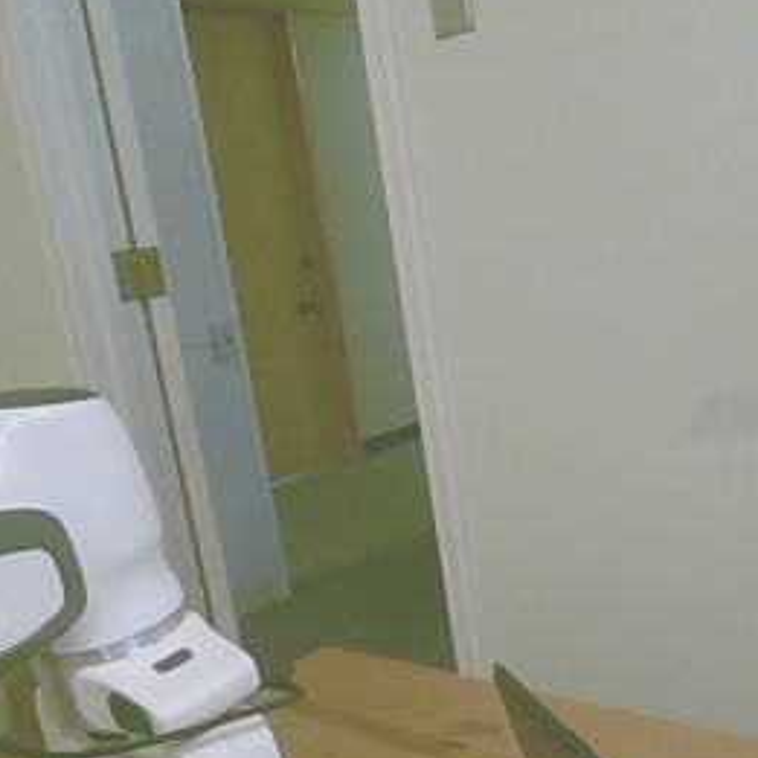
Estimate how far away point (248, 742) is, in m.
0.594
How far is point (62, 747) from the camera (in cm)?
69.6
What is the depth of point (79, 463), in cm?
56.9
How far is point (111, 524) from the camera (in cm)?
58.1
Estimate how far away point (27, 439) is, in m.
0.554
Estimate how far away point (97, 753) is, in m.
0.666
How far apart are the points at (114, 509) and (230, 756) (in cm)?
13.9
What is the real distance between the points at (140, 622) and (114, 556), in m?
0.039
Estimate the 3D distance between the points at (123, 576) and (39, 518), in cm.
6.1
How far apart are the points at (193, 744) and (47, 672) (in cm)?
9.2
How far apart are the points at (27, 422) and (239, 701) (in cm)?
17.6
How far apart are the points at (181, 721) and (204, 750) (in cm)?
2.0
